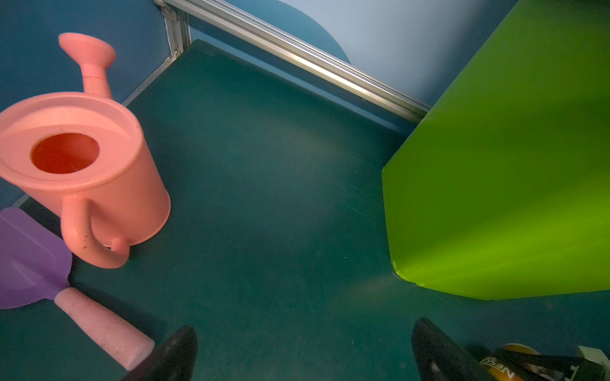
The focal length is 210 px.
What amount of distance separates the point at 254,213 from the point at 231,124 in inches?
6.42

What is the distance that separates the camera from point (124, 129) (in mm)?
181

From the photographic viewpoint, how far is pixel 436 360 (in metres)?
0.08

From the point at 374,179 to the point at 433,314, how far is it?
23.4 cm

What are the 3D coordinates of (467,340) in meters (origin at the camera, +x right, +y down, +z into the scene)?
(0.260, 0.188, 0.333)

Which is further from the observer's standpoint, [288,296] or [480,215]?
[288,296]

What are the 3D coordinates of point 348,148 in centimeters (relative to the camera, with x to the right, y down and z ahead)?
(9.6, -11.7, 43.8)

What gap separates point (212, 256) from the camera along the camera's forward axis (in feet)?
0.89

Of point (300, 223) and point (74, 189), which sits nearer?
point (74, 189)

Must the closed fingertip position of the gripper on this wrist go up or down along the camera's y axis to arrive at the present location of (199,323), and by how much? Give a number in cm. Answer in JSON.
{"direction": "down", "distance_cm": 6.6}

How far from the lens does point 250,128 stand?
38.1 centimetres

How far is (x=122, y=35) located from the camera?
337mm

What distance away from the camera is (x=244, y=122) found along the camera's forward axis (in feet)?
1.26

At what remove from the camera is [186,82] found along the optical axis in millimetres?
382

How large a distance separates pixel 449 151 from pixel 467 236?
0.11 meters

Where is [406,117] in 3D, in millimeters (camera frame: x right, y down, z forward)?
(212, -174, 430)

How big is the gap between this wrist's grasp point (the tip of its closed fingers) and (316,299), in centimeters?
20.4

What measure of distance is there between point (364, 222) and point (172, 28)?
1.659ft

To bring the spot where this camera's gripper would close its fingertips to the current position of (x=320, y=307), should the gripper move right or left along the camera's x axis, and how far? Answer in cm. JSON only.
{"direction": "right", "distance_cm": 2.6}

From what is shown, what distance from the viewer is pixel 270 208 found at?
1.066 feet

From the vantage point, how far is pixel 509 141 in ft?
0.68

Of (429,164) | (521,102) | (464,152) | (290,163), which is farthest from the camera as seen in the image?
(290,163)

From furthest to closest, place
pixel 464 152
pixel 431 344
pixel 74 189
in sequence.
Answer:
pixel 464 152 → pixel 74 189 → pixel 431 344

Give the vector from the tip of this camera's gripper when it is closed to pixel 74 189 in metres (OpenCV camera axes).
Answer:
(-0.164, -0.066, 0.061)

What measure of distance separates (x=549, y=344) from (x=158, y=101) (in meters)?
0.79

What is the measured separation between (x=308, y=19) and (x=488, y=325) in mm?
587

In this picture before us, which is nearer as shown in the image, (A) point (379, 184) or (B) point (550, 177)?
(B) point (550, 177)
